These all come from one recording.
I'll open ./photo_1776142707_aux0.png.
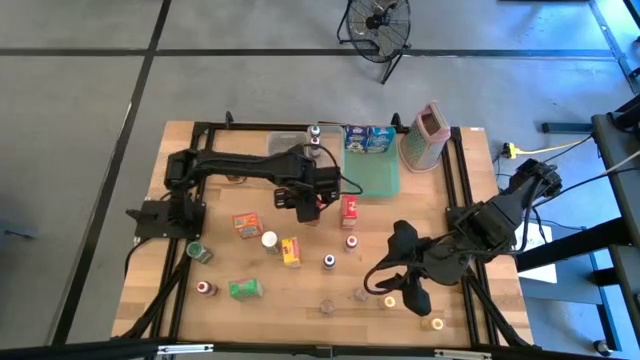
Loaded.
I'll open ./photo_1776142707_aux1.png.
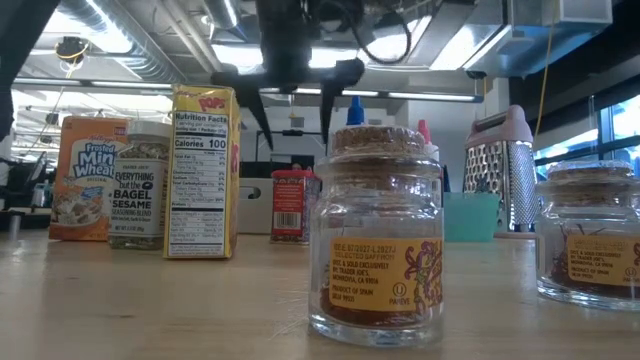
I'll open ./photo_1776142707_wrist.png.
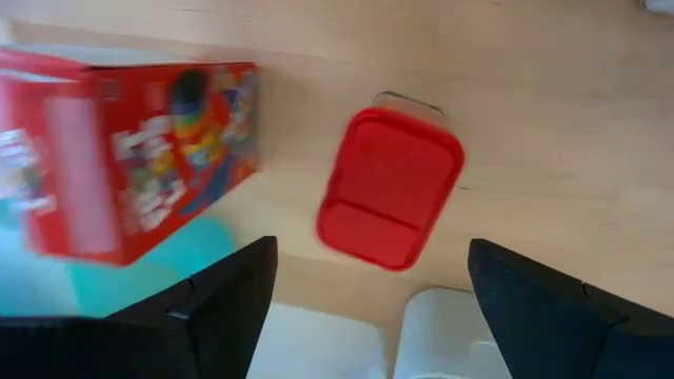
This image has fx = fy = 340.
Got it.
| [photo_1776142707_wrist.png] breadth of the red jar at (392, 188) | 4.7 cm |
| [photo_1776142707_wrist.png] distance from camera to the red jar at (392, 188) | 13.6 cm |
